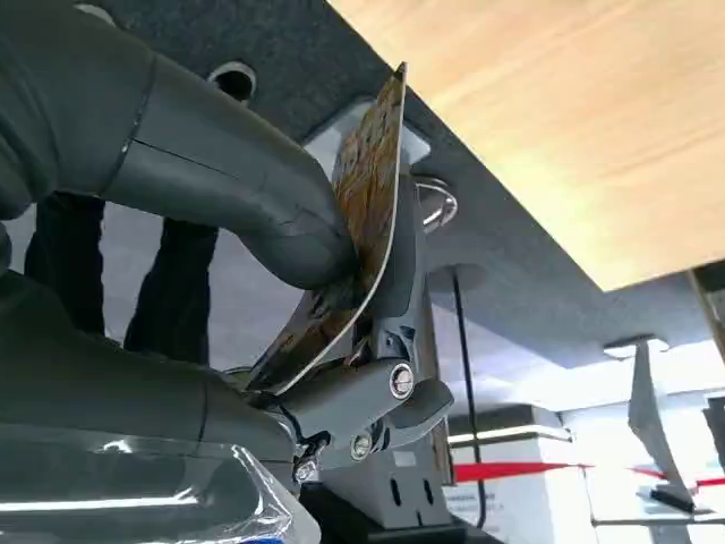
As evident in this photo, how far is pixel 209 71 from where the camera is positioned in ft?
3.961

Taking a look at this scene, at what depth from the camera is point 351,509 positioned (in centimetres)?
96.1

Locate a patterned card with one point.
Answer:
[359,215]

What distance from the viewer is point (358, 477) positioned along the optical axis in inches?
39.17

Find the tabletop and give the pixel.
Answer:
(640,125)

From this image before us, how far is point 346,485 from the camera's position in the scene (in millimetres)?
1011
